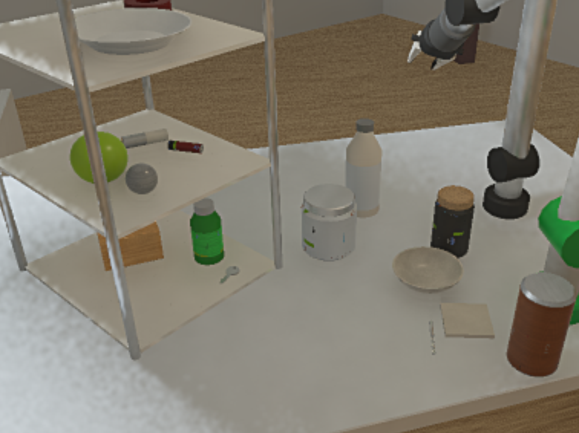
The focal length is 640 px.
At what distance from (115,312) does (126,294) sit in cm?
14.0

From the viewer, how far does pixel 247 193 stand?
120.9 cm

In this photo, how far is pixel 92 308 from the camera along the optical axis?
3.045ft

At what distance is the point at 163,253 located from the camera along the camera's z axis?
1.021 m

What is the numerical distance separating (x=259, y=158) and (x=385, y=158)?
471mm

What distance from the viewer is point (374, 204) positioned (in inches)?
44.04

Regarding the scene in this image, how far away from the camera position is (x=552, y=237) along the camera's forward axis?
0.827 m

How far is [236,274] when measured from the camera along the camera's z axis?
0.985 meters

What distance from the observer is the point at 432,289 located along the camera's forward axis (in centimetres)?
90.6

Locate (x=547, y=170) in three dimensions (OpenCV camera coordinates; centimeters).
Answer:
(52.3, -9.4, 126.2)

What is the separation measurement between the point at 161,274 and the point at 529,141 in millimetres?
636

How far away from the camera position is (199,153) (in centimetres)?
93.6

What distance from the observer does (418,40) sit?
1.214 m

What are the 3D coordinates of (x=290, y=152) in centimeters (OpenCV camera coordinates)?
(0.2, -13.6, 135.5)

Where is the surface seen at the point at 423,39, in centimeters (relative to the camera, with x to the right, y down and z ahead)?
(25.0, -33.3, 118.1)

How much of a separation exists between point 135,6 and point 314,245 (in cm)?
42.8
